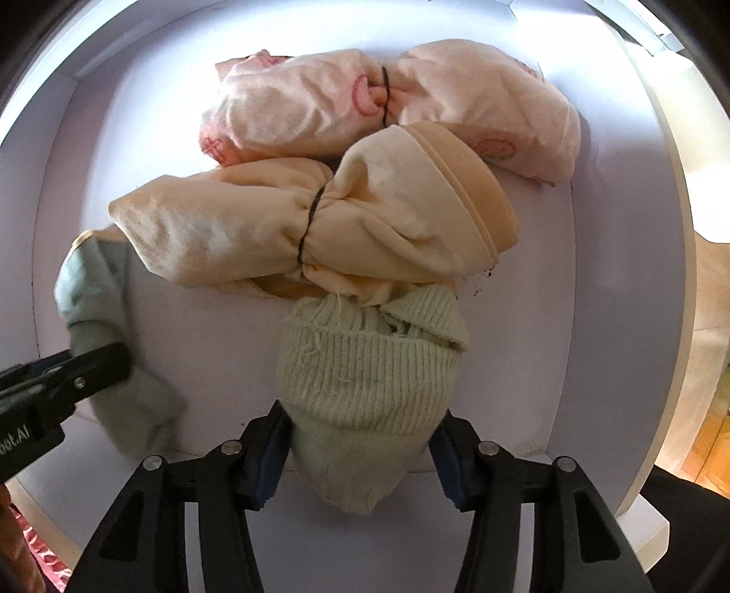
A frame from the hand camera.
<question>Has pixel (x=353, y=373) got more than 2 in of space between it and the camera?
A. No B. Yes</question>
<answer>B</answer>
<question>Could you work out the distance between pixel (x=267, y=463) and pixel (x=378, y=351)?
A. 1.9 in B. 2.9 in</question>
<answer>A</answer>
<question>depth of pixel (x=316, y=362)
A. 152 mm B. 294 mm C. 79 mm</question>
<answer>C</answer>
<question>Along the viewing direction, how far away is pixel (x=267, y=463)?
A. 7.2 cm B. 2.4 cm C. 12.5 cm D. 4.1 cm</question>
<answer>A</answer>
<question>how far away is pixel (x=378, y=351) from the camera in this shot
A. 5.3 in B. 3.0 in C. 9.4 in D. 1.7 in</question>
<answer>B</answer>
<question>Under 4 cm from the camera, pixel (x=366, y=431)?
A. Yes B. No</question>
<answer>B</answer>
